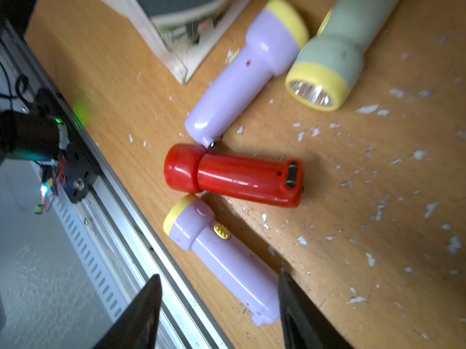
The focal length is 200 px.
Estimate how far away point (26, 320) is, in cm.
35.1
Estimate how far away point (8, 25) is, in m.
0.405
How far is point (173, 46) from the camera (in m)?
0.185
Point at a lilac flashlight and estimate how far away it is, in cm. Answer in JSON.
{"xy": [276, 34], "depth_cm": 14.6}
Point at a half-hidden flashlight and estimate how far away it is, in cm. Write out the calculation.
Pixel: (247, 277)
Opposite edges: (214, 274), (244, 244)
Size in pixels = sqrt((244 - 214)^2 + (274 - 244)^2) = 42 px
Real size: about 3.5 cm
Depth = focal length * real size / size in pixels = 200 * 3.5 / 42 = 16.7 cm
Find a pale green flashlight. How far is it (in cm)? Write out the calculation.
Pixel: (323, 75)
Opposite edges: (317, 32), (362, 58)
Size in pixels = sqrt((362 - 317)^2 + (58 - 32)^2) = 52 px
Real size: about 3.4 cm
Depth = focal length * real size / size in pixels = 200 * 3.4 / 52 = 13.1 cm
